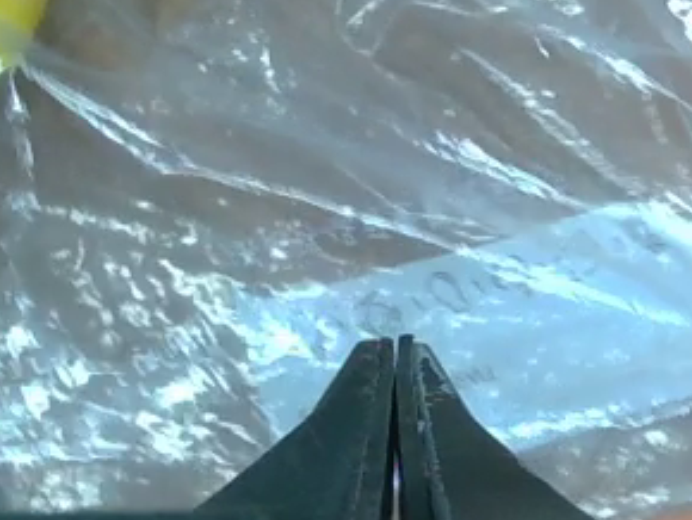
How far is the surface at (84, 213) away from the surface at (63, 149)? 1.7cm
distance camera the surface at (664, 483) 22.2cm from the camera.
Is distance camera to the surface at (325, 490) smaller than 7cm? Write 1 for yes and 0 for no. 0
